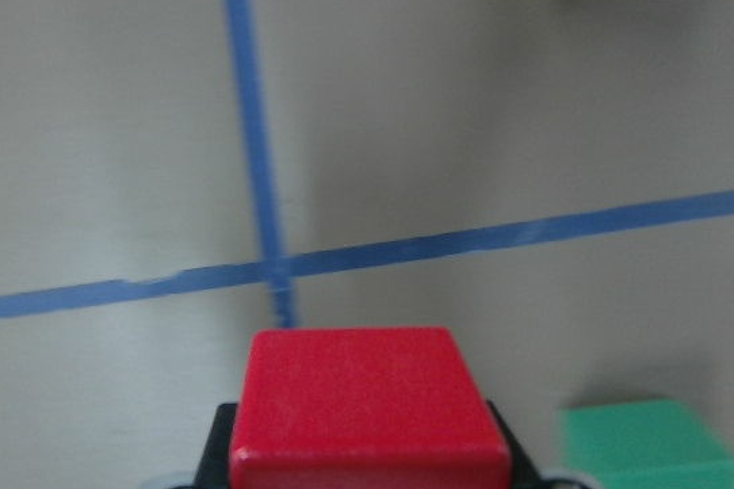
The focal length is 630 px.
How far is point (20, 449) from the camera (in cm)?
28.3
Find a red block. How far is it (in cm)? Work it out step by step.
Location: (369, 432)
Endpoints: (234, 430), (499, 430)
Apparent span = 499 - 234 = 265 px
Real span ~ 4.8 cm
Distance from the camera = focal length * real span / apparent span = 630 * 4.8 / 265 = 11.4 cm
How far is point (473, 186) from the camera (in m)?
0.254
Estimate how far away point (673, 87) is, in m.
0.243
